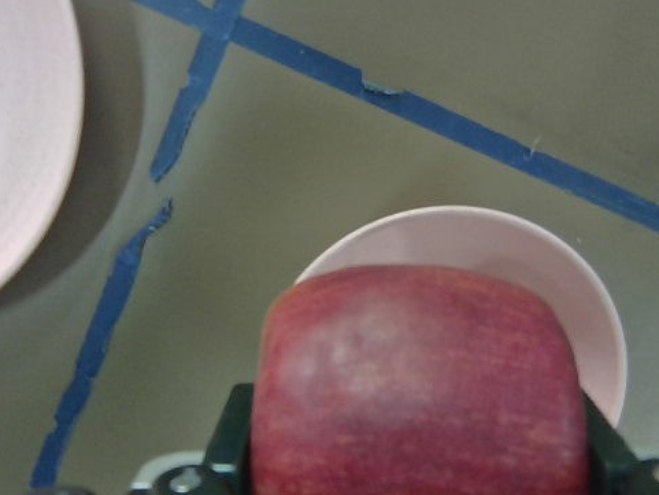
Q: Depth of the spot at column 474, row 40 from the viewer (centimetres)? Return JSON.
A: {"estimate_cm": 23.5}
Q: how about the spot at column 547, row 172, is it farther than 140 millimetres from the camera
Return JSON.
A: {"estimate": true}
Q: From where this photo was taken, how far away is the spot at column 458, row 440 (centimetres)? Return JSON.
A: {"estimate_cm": 11.7}
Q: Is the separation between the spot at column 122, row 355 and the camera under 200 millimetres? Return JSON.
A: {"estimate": false}
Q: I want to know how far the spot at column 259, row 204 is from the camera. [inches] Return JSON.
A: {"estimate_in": 9.7}
